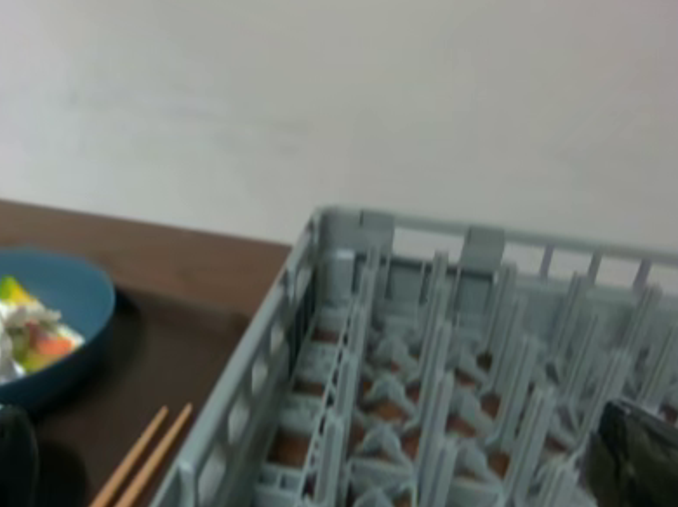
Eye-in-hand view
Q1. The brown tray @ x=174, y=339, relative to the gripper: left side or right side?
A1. left

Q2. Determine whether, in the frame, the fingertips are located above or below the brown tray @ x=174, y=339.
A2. below

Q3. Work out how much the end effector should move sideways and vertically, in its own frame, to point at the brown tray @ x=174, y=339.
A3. 10.9 cm to the left and 19.5 cm down

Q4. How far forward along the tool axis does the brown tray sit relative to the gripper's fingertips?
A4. approx. 32.5 cm

